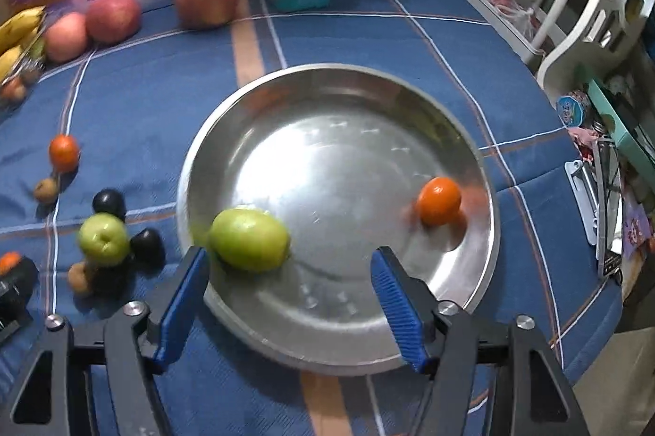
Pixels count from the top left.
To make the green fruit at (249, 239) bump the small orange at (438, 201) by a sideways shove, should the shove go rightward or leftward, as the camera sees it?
rightward
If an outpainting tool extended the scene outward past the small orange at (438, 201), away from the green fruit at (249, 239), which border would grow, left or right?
right
